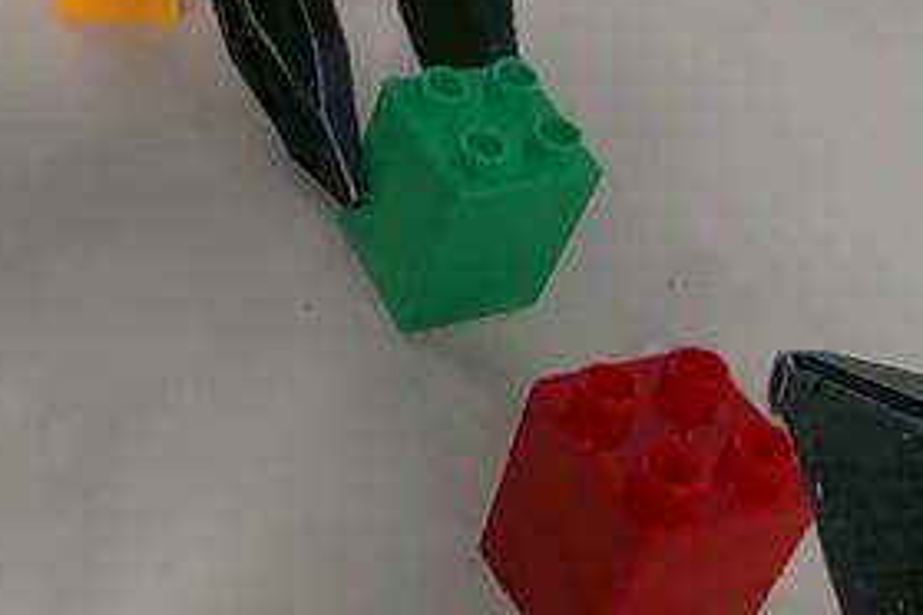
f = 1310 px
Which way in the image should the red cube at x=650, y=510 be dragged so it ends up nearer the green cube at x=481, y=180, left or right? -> left
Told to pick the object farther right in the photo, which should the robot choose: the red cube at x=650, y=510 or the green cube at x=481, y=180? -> the red cube
